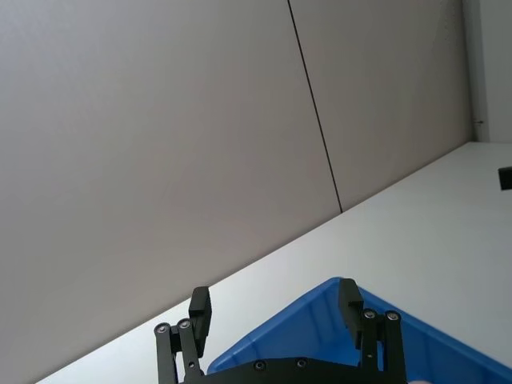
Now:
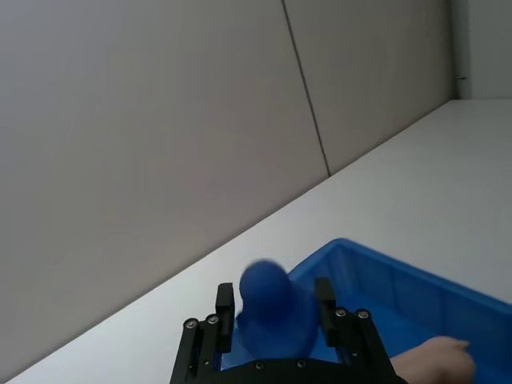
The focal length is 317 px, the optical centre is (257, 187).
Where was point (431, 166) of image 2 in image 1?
[440, 210]
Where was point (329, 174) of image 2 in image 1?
[341, 210]
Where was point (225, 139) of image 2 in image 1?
[241, 174]
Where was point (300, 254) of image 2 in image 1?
[304, 288]
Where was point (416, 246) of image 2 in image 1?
[416, 290]
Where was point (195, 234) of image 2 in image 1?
[208, 261]
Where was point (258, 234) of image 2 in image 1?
[267, 265]
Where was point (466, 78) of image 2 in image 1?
[484, 122]
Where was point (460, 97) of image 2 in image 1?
[478, 139]
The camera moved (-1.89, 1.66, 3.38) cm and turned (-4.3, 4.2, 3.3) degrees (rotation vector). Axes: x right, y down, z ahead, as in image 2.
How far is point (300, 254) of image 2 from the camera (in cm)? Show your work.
Same point in image 1: (304, 288)
Lens distortion: small
Corrected for the turn = (304, 288) rotated by (4.3, -4.2, -3.3) degrees = (285, 260)
Disparity in x = 285 - 300 = -15 px
Pixels from centre = 285 - 257 = 28 px
Depth = (focal length × move right - pixels from centre × move ahead) / disparity = (317 × (-1.89) - 28 × 3.38) / (-15) = (-599.13 - 94.64) / (-15) = -693.77 / (-15) = 46.3 cm
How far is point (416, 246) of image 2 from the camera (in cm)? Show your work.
Same point in image 1: (416, 290)
Lens distortion: small
Corrected for the turn = (416, 290) rotated by (4.3, -4.2, -3.3) degrees = (390, 253)
Disparity in x = 390 - 416 = -26 px
Pixels from centre = 390 - 257 = 133 px
Depth = (focal length × move right - pixels from centre × move ahead) / disparity = (317 × (-1.89) - 133 × 3.38) / (-26) = (-599.13 - 449.54) / (-26) = -1048.67 / (-26) = 40.3 cm
